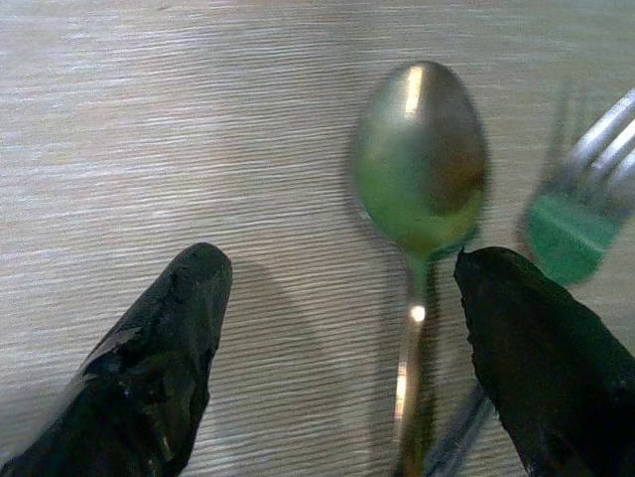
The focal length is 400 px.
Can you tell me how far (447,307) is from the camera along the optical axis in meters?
0.104

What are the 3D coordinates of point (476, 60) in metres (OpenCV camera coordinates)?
(0.053, -0.057, 0.132)

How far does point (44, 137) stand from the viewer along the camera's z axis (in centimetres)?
11.2

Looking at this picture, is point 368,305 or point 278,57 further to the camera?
point 278,57

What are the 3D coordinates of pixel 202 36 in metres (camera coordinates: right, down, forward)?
(-0.037, -0.063, 0.129)

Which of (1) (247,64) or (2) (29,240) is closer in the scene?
(2) (29,240)

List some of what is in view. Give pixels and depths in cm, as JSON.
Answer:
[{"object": "fork", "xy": [580, 199], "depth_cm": 11.4}]

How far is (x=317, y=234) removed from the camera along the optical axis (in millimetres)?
108

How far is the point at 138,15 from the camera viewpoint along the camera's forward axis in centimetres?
13.0

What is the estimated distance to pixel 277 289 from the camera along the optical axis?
10.2cm

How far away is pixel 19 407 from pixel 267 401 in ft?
0.178

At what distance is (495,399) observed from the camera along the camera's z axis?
81 mm

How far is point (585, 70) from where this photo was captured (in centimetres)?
13.5

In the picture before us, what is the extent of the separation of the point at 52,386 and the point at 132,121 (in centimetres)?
7.2

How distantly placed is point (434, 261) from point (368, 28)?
0.082m

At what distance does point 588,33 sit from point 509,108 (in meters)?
0.051

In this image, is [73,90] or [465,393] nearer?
[465,393]

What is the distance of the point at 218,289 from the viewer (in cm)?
9.5
